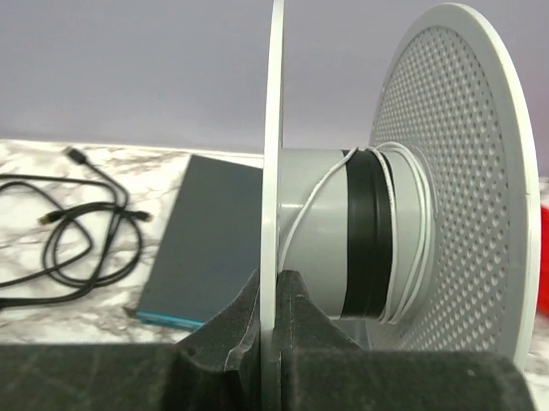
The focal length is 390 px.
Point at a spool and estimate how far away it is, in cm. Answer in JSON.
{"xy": [450, 107], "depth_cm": 13.8}
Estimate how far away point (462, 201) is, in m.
0.13
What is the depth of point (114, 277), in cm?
57.7
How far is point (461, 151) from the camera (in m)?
0.13
